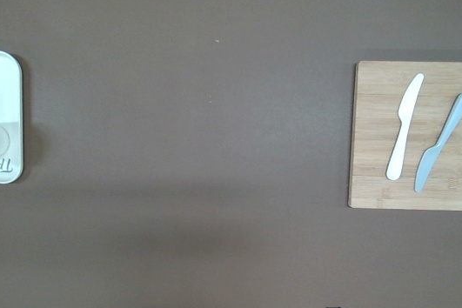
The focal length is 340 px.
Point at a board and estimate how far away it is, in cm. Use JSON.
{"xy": [377, 172], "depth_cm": 55.5}
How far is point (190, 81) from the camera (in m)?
0.556
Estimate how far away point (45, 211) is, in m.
0.589
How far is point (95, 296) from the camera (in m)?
0.606
